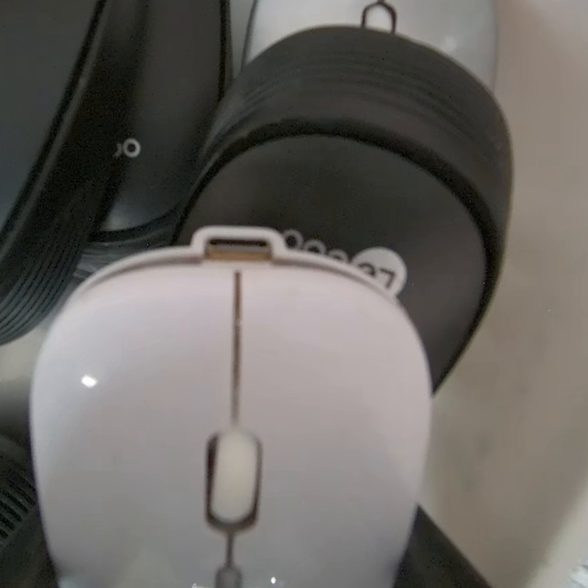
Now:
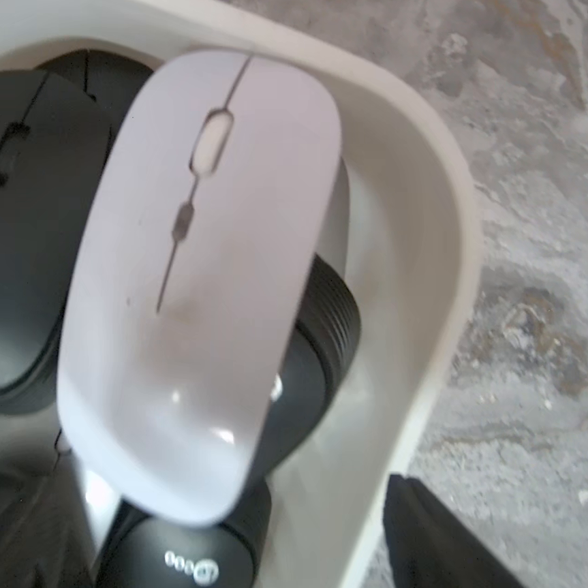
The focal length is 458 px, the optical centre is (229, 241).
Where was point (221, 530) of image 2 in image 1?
hidden
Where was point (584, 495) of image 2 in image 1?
out of view
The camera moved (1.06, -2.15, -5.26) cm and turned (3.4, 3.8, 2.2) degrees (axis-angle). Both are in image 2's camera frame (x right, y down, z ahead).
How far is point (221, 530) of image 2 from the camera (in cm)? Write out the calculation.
In image 1: hidden, so can't triangulate
Depth by eye: about 16.8 cm
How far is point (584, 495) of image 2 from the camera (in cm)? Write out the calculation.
In image 1: out of view, so can't triangulate
Depth by eye: about 20.3 cm
